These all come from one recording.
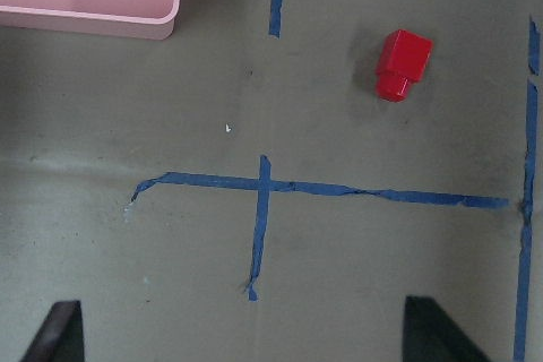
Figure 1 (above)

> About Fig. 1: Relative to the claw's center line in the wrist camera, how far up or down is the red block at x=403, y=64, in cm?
up by 8.0
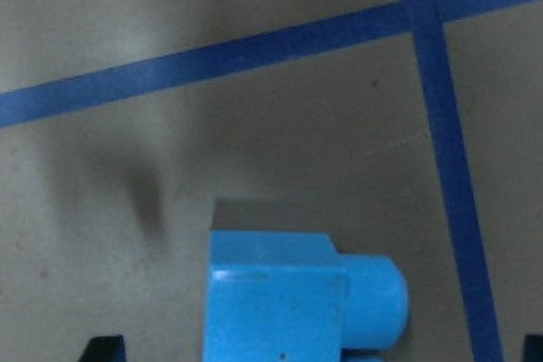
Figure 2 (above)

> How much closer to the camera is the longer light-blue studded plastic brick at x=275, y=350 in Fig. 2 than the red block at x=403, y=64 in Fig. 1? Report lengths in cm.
27.6
